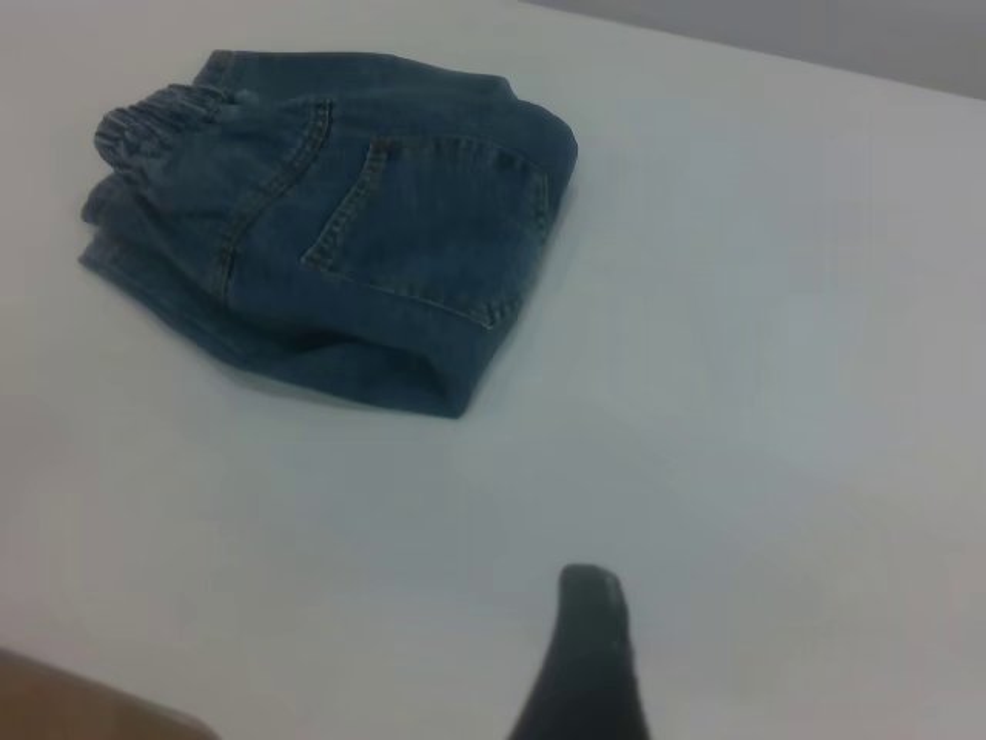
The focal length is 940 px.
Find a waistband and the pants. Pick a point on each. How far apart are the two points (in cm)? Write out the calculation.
Waistband: pixel (147, 130), depth: about 50.9 cm
Pants: pixel (341, 232), depth: about 50.7 cm
Difference across the image: about 11.8 cm
Depth difference = 50.9 - 50.7 = 0.2 cm
Straight-line distance = sqrt(difference across the image^2 + depth difference^2) = sqrt(11.8^2 + 0.2^2) = 11.8 cm
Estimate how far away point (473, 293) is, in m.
0.508
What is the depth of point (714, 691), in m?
0.420
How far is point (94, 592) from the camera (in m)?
0.445
